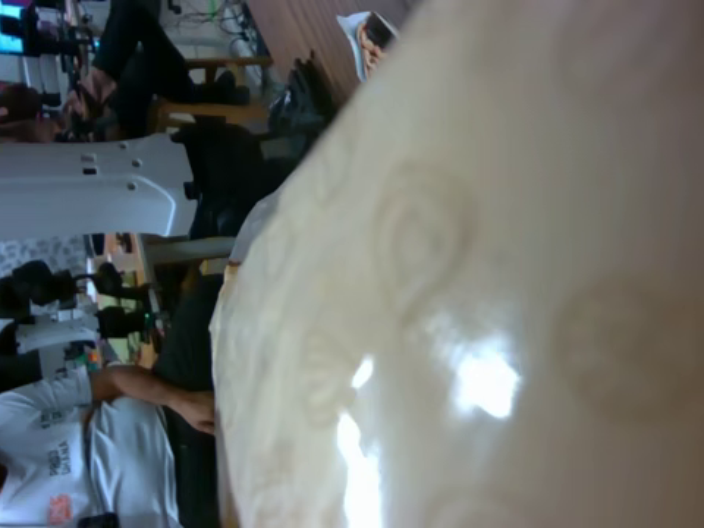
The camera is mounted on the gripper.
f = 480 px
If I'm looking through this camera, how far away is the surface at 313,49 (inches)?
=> approx. 20.9 in
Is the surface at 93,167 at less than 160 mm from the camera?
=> no
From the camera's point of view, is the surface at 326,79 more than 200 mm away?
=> yes
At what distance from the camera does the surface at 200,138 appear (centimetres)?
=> approx. 35.9 cm
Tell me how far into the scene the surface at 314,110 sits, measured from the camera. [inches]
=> approx. 19.4 in
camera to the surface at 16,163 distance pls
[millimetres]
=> approx. 286 mm
